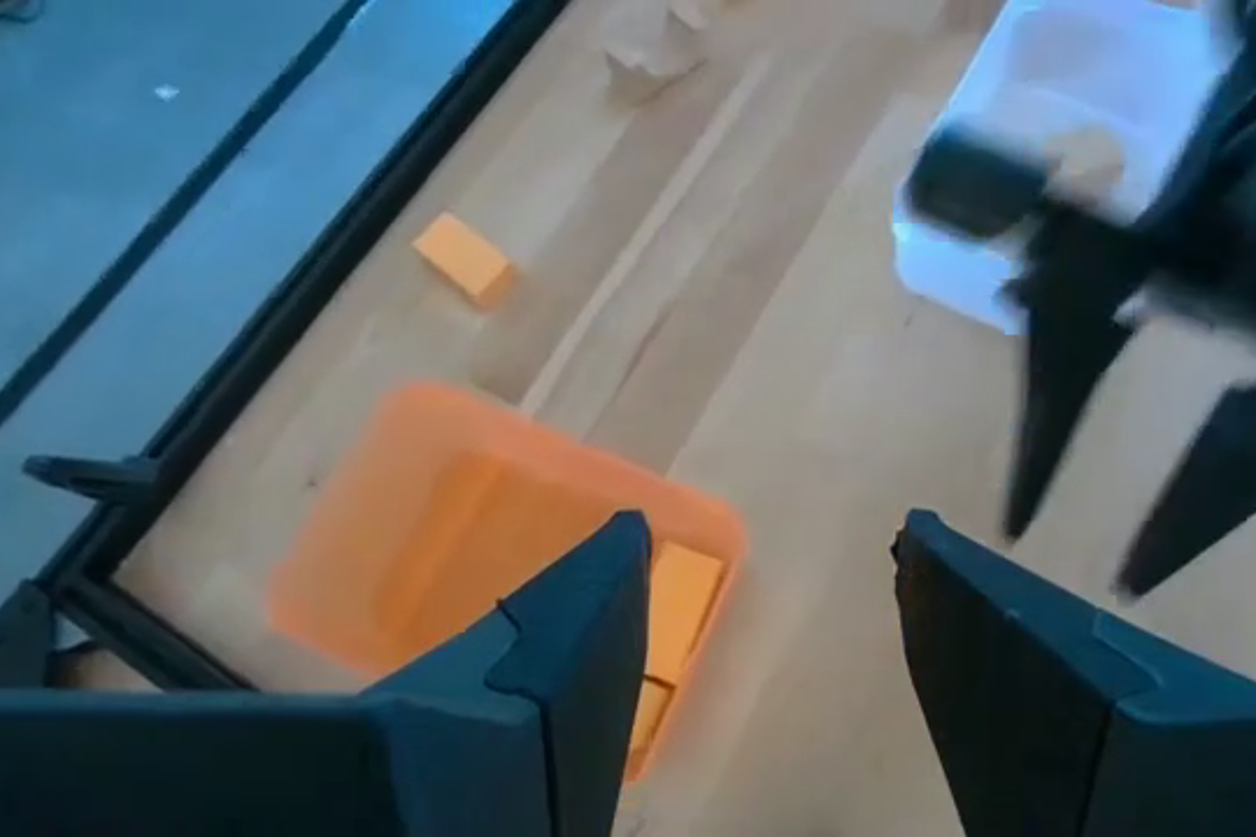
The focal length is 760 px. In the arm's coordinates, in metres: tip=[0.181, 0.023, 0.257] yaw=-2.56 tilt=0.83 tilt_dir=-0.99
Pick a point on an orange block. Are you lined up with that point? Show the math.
Orange block: at (684, 603)
Where the gripper would land if lowered vertically: (724, 737)
Error right in the image ≈ -0.018 m
Error up in the image ≈ 0.061 m
Image right, in the arm's axes = (cos(yaw), sin(yaw)) = (cos(-2.56), sin(-2.56)) = (-0.836, -0.549)
Image up, in the arm's axes = (-sin(yaw), cos(yaw)) = (0.549, -0.836)
Move = error right × image right + error up × image up = -0.018 × (-0.836, -0.549) + 0.061 × (0.549, -0.836) = (0.049, -0.041) m
Goal = tip + move = (0.181, 0.023) + (0.049, -0.041) = (0.230, -0.018) m
Distance to move = √(0.049² + (-0.041)²) = 0.064 m
Lined up (within 0.02 m)? 0.064 ≥ 0.02, so no
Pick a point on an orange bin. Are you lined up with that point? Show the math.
Orange bin: at (491, 547)
Where the gripper would land if lowered vertically: (724, 737)
Error right in the image ≈ -0.116 m
Error up in the image ≈ 0.091 m
Image right, in the arm's axes = (cos(yaw), sin(yaw)) = (cos(-2.56), sin(-2.56)) = (-0.836, -0.549)
Image up, in the arm's axes = (-sin(yaw), cos(yaw)) = (0.549, -0.836)
Move = error right × image right + error up × image up = -0.116 × (-0.836, -0.549) + 0.091 × (0.549, -0.836) = (0.147, -0.012) m
Goal = tip + move = (0.181, 0.023) + (0.147, -0.012) = (0.328, 0.011) m
Distance to move = √(0.147² + (-0.012)²) = 0.147 m
Lined up (within 0.02 m)? 0.147 ≥ 0.02, so no
